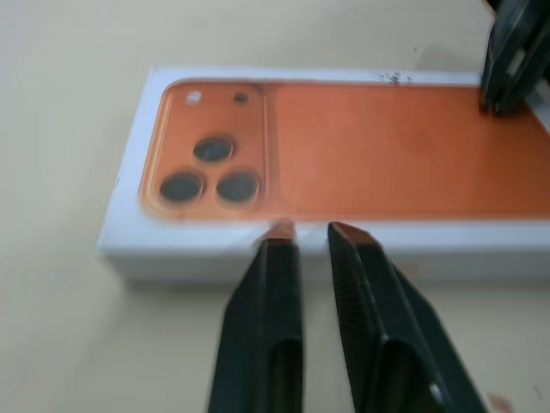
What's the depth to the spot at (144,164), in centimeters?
12.1

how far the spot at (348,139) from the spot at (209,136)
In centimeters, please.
5.3

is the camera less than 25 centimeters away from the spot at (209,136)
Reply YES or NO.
YES

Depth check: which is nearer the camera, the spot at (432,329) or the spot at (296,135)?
spot at (432,329)

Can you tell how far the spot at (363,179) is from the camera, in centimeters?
11.8

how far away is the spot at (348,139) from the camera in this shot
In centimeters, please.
12.8

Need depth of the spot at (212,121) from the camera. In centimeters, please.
13.2

